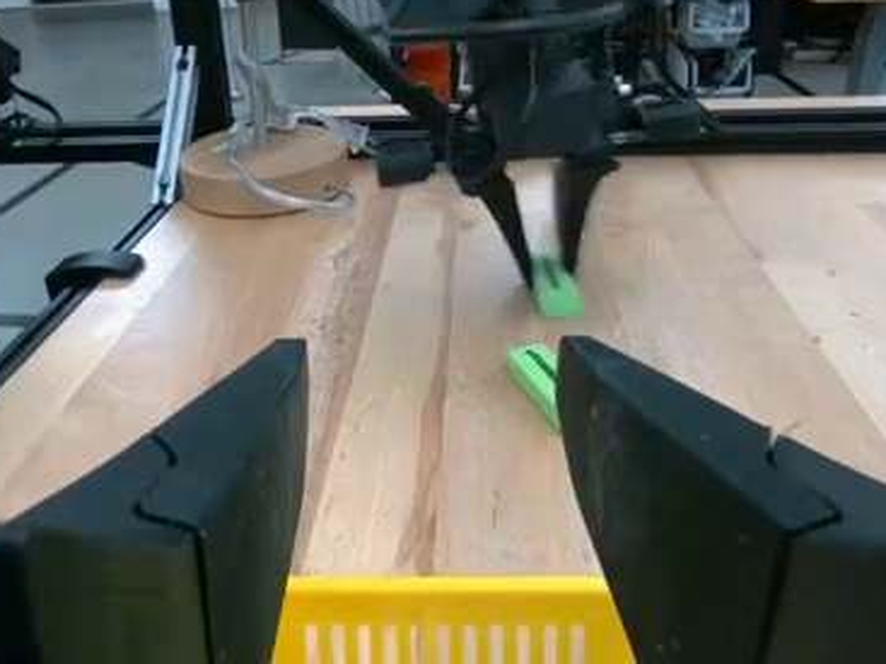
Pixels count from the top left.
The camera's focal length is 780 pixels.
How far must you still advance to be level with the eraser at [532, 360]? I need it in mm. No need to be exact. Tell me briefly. 238 millimeters forward.
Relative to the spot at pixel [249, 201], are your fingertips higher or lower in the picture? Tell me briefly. In the picture, the fingertips appear lower than the spot at pixel [249, 201].
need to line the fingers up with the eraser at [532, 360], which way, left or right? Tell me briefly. Easy: right.
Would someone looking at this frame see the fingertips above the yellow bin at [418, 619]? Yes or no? Yes.
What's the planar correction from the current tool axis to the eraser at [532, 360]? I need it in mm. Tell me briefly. Go 75 millimeters right and 135 millimeters down.
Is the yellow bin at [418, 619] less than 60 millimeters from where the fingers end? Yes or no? no
